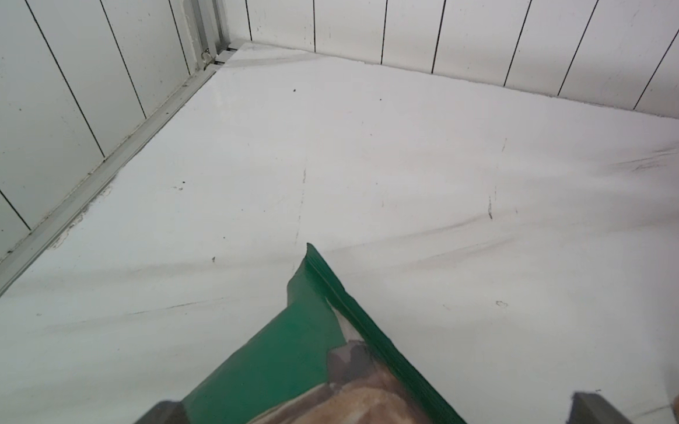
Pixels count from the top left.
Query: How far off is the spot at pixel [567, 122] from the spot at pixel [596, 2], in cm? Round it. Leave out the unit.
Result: 10
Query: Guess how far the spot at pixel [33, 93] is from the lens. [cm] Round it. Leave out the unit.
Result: 29
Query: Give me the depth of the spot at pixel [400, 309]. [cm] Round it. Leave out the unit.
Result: 23
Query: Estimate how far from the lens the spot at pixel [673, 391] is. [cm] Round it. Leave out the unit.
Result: 21
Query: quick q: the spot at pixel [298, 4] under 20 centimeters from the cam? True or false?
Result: False
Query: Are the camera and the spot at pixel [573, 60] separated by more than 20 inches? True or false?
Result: False
